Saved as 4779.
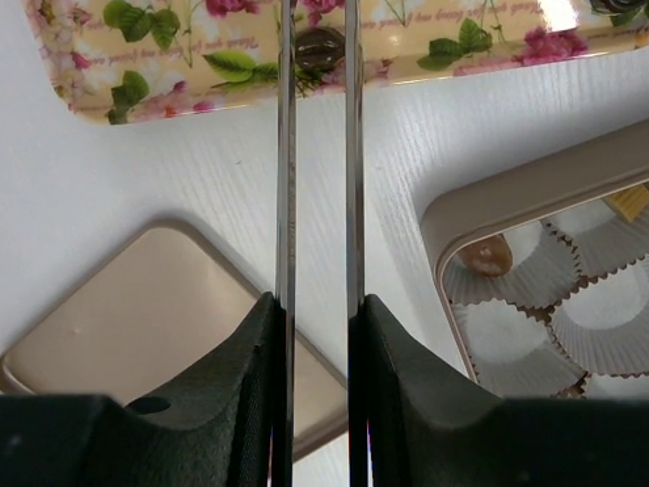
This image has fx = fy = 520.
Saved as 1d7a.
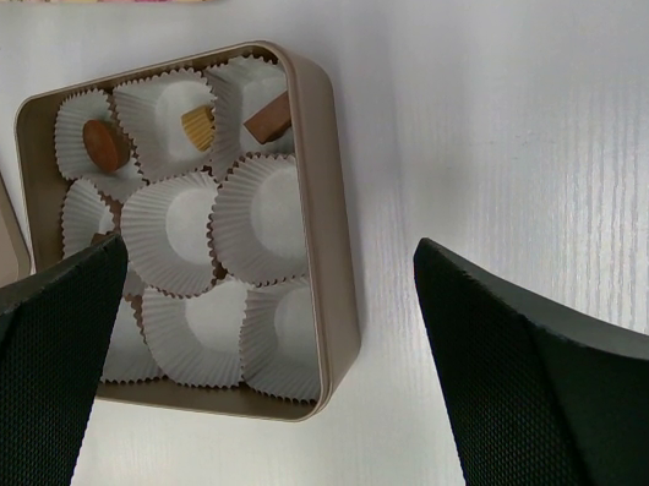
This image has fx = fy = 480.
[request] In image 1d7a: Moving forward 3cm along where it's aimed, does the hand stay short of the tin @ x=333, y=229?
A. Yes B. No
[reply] A. Yes
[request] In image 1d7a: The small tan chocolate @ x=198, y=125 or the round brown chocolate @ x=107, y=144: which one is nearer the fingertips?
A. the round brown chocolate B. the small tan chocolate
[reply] B. the small tan chocolate
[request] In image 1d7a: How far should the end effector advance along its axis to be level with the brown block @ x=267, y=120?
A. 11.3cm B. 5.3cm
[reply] A. 11.3cm
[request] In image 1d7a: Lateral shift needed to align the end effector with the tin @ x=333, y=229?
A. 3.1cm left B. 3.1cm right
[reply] B. 3.1cm right
